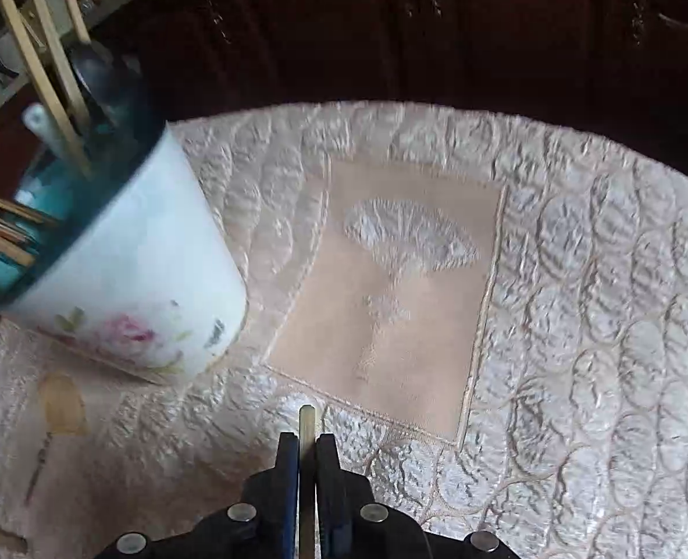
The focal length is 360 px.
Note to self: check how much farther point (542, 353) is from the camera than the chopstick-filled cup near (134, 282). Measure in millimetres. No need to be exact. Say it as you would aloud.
Thirty-one millimetres
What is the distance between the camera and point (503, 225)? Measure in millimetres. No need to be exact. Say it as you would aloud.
One hundred seventy-one millimetres
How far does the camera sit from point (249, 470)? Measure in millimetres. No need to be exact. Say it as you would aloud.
One hundred forty-four millimetres
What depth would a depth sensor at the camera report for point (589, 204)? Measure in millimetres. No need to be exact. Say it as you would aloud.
One hundred fifty-three millimetres
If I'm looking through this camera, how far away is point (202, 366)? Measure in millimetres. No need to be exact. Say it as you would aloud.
One hundred seventy-nine millimetres
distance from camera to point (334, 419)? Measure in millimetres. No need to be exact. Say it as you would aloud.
One hundred fifty-two millimetres
